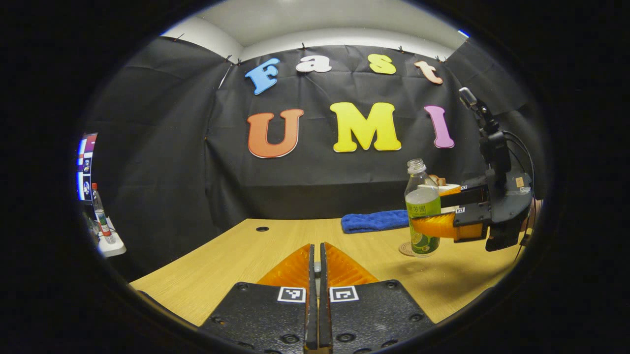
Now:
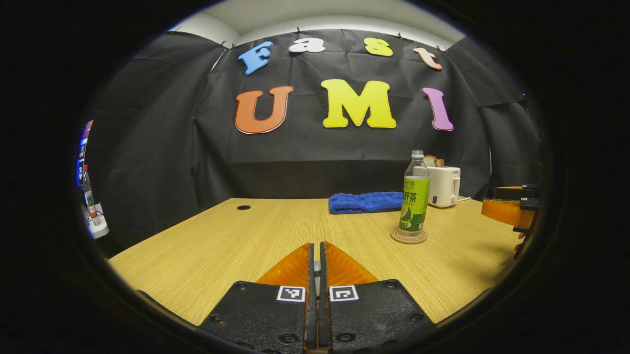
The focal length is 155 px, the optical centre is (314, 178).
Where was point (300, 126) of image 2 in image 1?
[312, 151]
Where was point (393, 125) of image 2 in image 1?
[399, 147]
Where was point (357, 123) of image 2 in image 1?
[365, 146]
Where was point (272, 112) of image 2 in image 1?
[285, 136]
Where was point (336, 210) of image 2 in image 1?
[350, 230]
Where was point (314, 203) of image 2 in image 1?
[327, 223]
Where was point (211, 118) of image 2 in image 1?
[223, 140]
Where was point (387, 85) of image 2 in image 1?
[391, 107]
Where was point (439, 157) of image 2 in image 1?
[441, 176]
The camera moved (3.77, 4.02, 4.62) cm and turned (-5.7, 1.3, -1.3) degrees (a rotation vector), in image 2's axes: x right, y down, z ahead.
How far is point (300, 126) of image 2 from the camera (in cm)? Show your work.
In image 1: (312, 151)
Lens distortion: too large to triangulate
Depth by eye ~ 59.9 cm
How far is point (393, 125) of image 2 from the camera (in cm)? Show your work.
In image 1: (399, 147)
Lens distortion: too large to triangulate
Depth by eye ~ 56.3 cm
